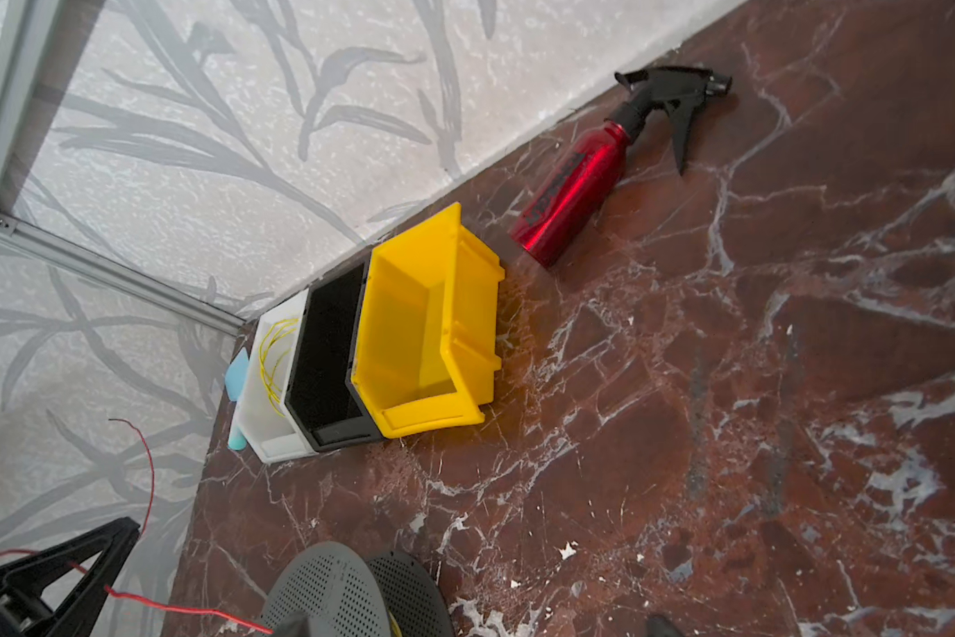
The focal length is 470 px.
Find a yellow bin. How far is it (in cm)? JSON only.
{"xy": [423, 360], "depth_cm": 49.9}
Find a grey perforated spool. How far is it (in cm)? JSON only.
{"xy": [409, 589], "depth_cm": 41.0}
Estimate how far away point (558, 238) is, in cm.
40.1
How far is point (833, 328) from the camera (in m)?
0.27
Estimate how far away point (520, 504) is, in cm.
37.0
